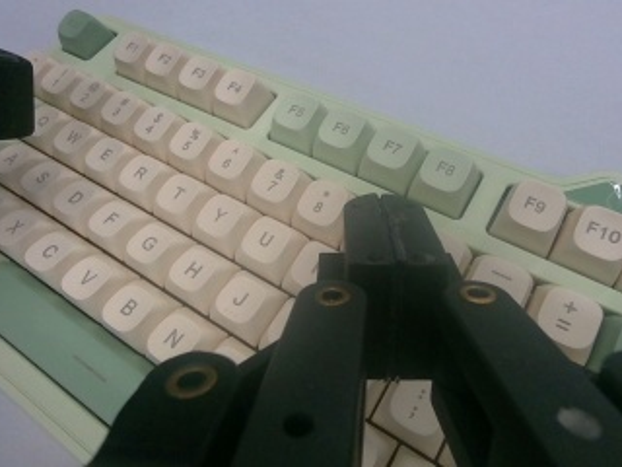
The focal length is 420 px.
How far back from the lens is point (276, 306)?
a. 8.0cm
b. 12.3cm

b

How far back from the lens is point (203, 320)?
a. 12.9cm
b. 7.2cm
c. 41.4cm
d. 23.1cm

a

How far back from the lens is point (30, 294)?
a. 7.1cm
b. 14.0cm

b

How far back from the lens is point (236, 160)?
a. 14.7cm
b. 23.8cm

a

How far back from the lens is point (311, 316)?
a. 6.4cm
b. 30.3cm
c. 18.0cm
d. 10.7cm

a

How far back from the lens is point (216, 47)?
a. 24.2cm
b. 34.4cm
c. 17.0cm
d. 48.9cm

a

